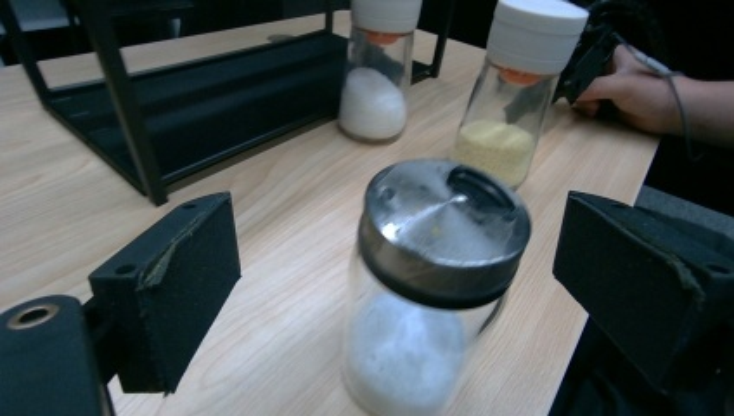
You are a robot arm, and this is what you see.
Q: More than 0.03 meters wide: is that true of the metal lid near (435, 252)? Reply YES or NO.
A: YES
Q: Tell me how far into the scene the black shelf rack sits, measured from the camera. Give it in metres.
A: ~0.377 meters
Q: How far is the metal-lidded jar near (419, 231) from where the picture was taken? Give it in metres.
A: ~0.134 meters
